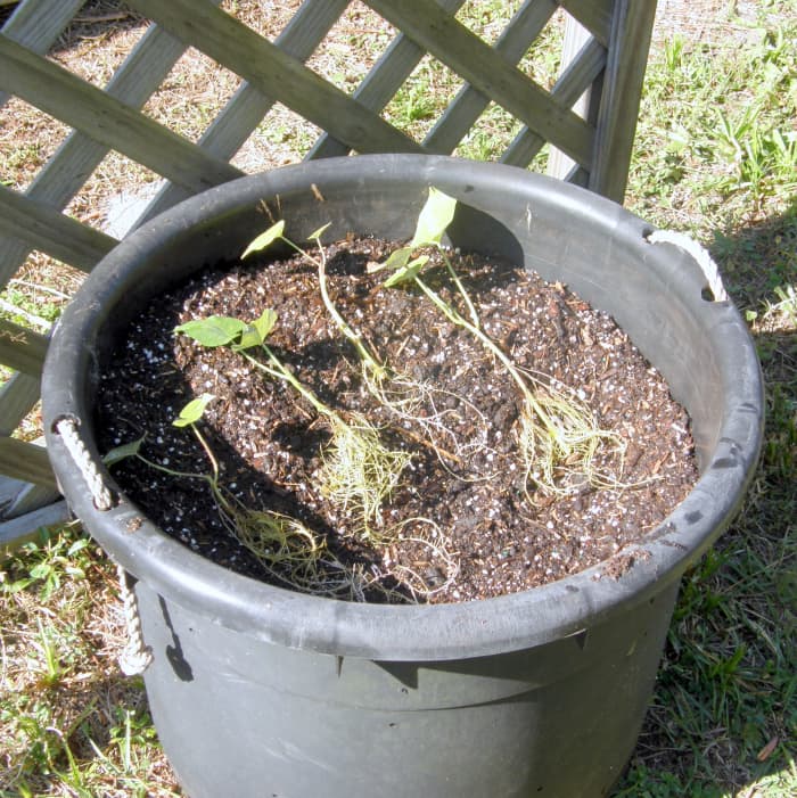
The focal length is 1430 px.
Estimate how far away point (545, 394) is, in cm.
123.6
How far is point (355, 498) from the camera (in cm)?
117.7
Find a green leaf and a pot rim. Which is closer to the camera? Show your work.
Green leaf: pixel (213, 329), depth ≈ 118.5 cm
Pot rim: pixel (401, 622), depth ≈ 94.9 cm
Depths: 94.9 < 118.5
Answer: pot rim
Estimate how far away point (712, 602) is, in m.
1.41
